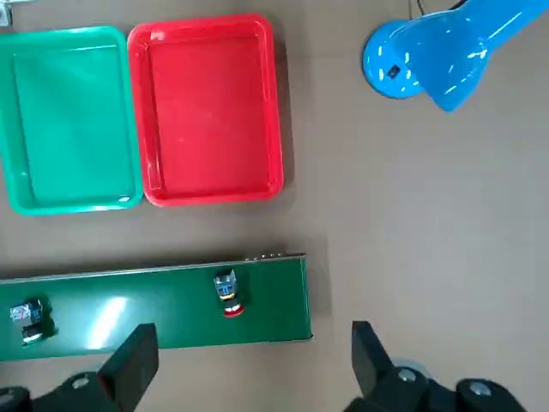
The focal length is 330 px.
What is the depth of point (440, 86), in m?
0.330
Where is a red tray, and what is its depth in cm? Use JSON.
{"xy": [204, 72], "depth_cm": 62.5}
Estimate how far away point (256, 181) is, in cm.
64.3
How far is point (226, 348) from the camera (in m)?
0.683
